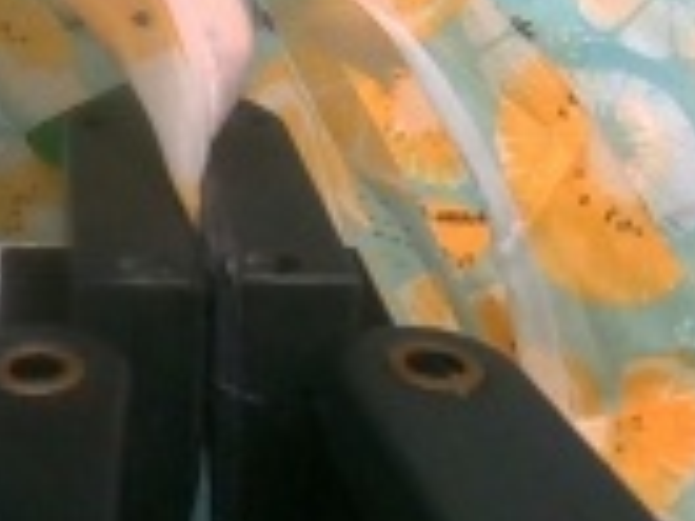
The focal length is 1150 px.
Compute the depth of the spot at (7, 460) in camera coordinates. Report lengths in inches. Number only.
2.4
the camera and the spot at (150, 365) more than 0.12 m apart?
No
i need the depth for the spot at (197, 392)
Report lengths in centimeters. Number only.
8.2
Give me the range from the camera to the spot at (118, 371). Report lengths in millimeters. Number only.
70
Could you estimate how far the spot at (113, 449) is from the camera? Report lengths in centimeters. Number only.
6.4
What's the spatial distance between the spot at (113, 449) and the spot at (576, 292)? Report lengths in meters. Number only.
0.187
